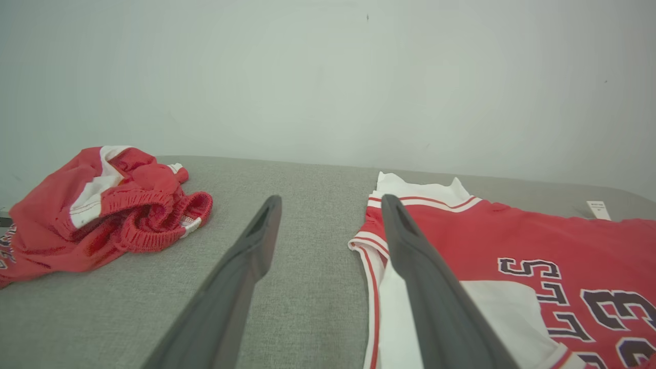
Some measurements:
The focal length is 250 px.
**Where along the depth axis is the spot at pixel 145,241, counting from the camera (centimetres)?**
About 21.2 centimetres from the camera.

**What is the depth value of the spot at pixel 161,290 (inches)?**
It's roughly 7.7 inches from the lens.

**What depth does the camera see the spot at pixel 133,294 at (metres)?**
I'd say 0.192 metres.

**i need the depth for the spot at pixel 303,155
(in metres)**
Estimated at 0.594 metres.

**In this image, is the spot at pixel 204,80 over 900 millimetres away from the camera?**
No.

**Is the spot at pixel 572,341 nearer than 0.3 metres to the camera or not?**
Yes.

